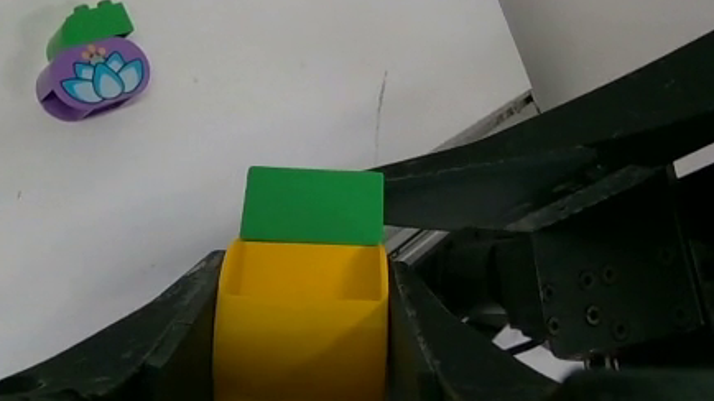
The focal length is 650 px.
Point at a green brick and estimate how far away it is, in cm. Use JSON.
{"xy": [293, 204], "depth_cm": 14.5}
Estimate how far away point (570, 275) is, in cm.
18.6
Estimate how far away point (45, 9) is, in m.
0.403
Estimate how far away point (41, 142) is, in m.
0.390
